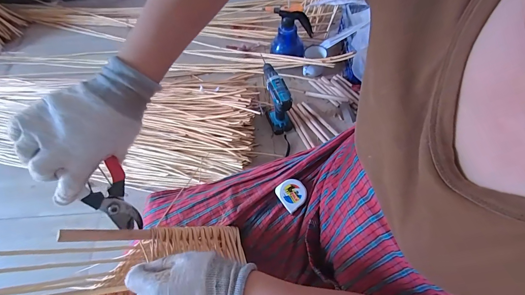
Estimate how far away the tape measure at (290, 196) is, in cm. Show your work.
Edge pixels: (282, 182), (300, 206)
Real size: about 5.6 cm
Size in the image = sqrt((300 - 282)^2 + (206 - 182)^2) = 30 px
Focal length: about 260 px
Distance = focal length * real size / size in the image = 260 * 5.6 / 30 = 48.5 cm
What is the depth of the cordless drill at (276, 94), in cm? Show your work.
Edge pixels: (270, 64), (276, 134)
Real size: about 25.5 cm
Size in the image = sqrt((276 - 270)^2 + (134 - 64)^2) = 70 px
Distance = focal length * real size / size in the image = 260 * 25.5 / 70 = 94.7 cm
